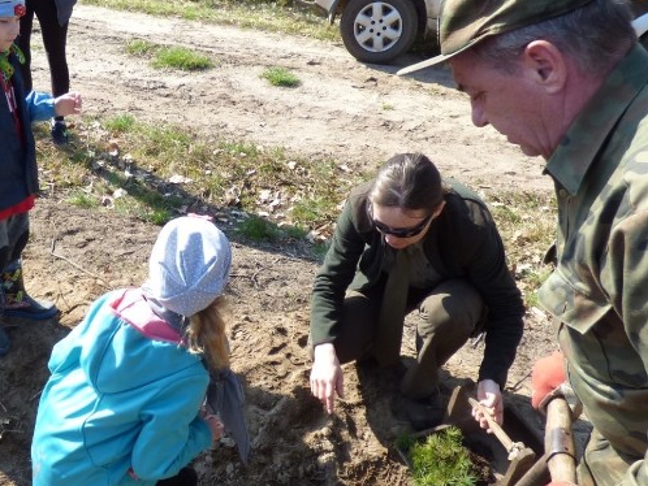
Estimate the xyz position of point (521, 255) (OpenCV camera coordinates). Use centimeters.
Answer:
(140, 10, 541)

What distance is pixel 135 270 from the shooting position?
4.51m

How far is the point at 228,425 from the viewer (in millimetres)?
2581

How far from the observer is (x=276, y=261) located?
490cm

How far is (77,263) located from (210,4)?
7399mm

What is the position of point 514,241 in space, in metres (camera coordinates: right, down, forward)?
(1.40, -0.01, 5.58)

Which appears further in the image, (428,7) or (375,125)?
(428,7)

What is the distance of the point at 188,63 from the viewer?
8148mm

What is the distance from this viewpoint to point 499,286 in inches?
129

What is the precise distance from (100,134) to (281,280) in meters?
2.68

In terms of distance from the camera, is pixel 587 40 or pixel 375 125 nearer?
pixel 587 40

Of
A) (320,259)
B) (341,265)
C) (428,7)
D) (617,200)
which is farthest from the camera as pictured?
(428,7)

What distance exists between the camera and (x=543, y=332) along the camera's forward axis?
457 cm

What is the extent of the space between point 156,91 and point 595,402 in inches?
252

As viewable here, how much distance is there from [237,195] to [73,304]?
1.94 meters

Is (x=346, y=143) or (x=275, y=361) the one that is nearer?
(x=275, y=361)

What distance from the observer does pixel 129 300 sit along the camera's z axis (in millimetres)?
2295

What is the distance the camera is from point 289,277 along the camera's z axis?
4735 mm

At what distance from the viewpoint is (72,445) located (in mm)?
2235

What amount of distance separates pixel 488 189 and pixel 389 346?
307 cm

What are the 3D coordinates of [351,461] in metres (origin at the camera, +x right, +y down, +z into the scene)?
(0.13, 1.03, 3.36)

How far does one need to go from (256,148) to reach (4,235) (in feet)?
10.5

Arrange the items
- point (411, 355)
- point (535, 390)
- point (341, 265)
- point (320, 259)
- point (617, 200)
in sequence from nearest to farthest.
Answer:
point (617, 200) < point (535, 390) < point (341, 265) < point (411, 355) < point (320, 259)
